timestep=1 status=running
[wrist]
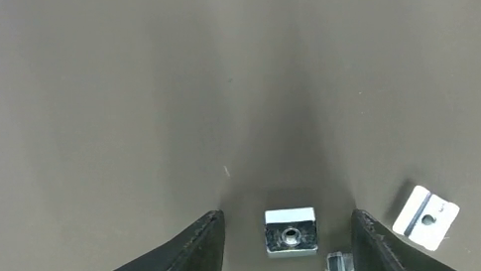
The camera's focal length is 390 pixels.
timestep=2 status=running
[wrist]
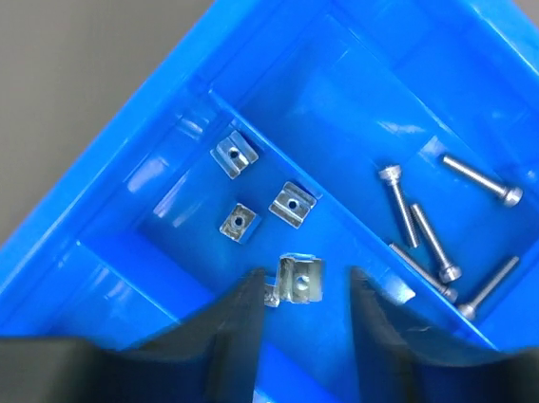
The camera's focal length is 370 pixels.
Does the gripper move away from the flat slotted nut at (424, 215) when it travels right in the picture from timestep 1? nope
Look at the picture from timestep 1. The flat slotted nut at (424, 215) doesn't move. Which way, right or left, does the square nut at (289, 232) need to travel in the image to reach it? right
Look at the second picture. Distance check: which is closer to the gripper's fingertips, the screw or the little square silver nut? the little square silver nut
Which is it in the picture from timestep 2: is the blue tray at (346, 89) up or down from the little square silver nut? up
